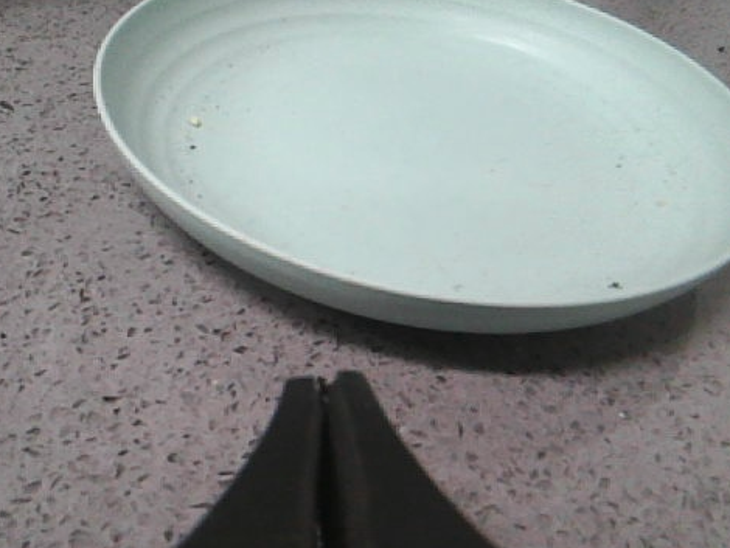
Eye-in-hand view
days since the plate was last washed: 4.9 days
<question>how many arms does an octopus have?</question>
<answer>an octopus has eight arms.</answer>
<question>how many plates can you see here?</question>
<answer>there is one plate.</answer>
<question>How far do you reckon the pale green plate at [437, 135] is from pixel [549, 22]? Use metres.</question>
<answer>0.082 metres</answer>
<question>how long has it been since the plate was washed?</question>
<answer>it's been 4.9 days since the plate was washed.</answer>
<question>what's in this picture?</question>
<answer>a pale green plate with a few crumbs on it sits on a speckled pinkish-grey surface, with the dark gripper fingers in front of it.</answer>
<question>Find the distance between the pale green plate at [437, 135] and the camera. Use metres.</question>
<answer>0.258 metres</answer>
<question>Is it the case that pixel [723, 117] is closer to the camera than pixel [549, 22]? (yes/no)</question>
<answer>Yes</answer>
